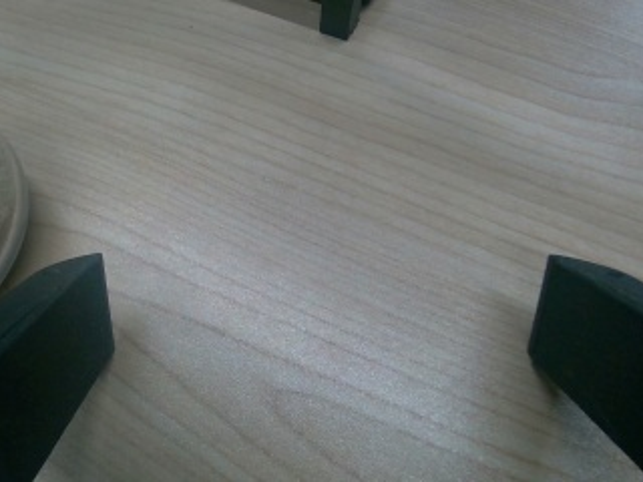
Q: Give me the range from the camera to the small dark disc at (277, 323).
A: I can't tell, because I don't see any small dark disc.
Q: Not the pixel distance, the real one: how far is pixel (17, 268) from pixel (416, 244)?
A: Approximately 13.5 cm.
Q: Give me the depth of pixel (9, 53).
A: The camera is 18.4 cm from pixel (9, 53).
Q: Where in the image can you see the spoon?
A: I'd need a view that shows the spoon, and this one doesn't.
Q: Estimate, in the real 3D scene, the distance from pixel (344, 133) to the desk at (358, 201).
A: Looks like 3.2 cm.
